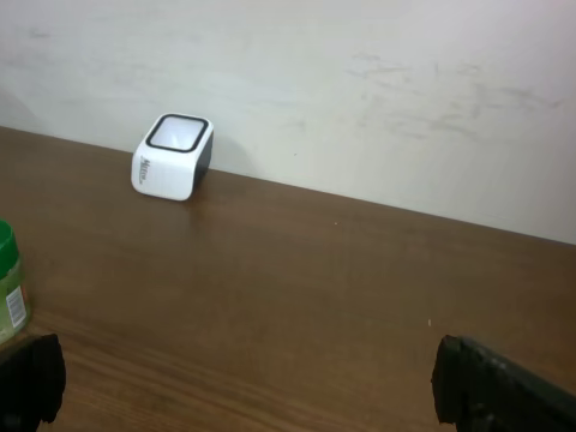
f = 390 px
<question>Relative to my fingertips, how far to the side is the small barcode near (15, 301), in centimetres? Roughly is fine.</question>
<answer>Roughly 17 cm to the left.</answer>
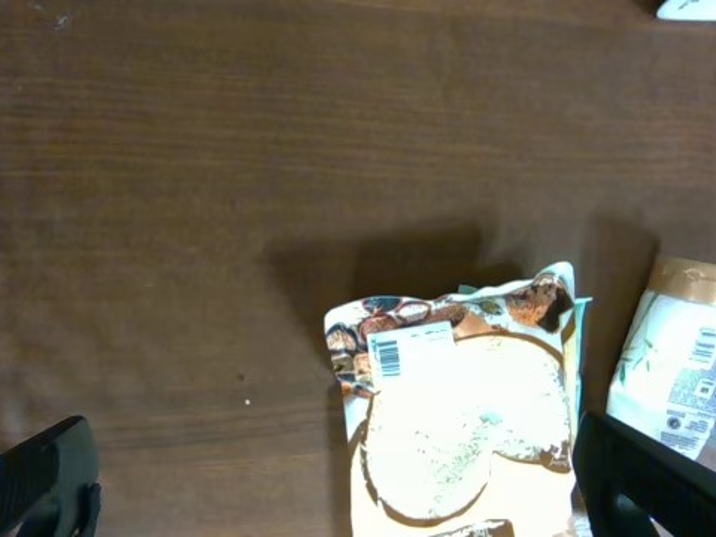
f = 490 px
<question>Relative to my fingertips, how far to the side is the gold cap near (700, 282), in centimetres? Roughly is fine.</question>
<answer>Roughly 23 cm to the right.</answer>
